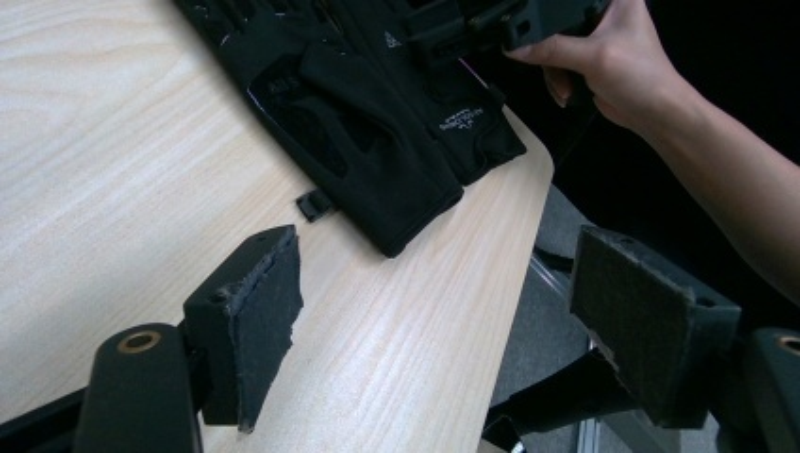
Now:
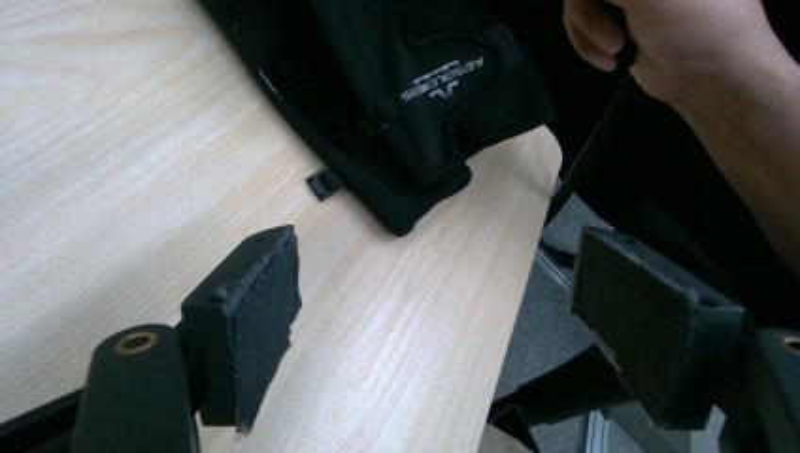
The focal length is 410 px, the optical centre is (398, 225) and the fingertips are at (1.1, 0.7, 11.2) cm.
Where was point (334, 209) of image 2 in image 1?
[323, 230]
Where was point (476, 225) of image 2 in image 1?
[468, 241]
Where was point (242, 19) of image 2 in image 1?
[231, 36]
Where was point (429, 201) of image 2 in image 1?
[422, 219]
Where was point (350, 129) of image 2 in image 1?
[339, 147]
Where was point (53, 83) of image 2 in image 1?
[31, 107]
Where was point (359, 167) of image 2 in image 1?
[349, 186]
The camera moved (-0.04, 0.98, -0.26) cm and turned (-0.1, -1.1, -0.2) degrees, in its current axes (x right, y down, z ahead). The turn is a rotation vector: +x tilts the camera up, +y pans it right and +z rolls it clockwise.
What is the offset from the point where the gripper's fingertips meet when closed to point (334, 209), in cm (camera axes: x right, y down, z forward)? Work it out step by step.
In image 1: (323, 230)
Lens distortion: small
Without the rotation = (323, 230) rotated by (0.1, 1.1, 0.2) degrees = (331, 229)
Shift in y = 229 - 209 = 20 px
Pixels from centre = 229 - 225 = 4 px
Depth = (focal length * move down - pixels from centre * move ahead) / shift = (410 * 0.98 - 4 * (-0.26)) / 20 = (401.8 - (-1.04)) / 20 = 402.84 / 20 = 20.1 cm
Right of the camera = (x - centre x) * depth / focal length = (334 - 398) * 20.1 / 410 = -3.1 cm
Down from the camera = (y - centre y) * depth / focal length = (209 - 225) * 20.1 / 410 = -0.8 cm
From the fingertips = (right, down, depth) - fingertips = (-3.1, -0.8, 20.1) - (1.1, 0.7, 11.2) = (-4.2, -1.5, 8.9) cm
Would the fingertips close on that exact spot? no
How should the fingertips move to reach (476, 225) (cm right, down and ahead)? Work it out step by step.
In image 1: (468, 241)
Lens distortion: small
Without the rotation = (468, 241) rotated by (0.1, 1.1, 0.2) degrees = (476, 241)
Shift in y = 241 - 225 = 16 px
Pixels from centre = 241 - 225 = 16 px
Depth = (focal length * move down - pixels from centre * move ahead) / shift = (410 * 0.98 - 16 * (-0.26)) / 16 = (401.8 - (-4.16)) / 16 = 405.96 / 16 = 25.4 cm
Right of the camera = (x - centre x) * depth / focal length = (476 - 398) * 25.4 / 410 = 4.8 cm
Down from the camera = (y - centre y) * depth / focal length = (225 - 225) * 25.4 / 410 = 0.0 cm
From the fingertips = (right, down, depth) - fingertips = (4.8, 0.0, 25.4) - (1.1, 0.7, 11.2) = (3.7, -0.7, 14.2) cm
Would the fingertips close on that exact spot? no
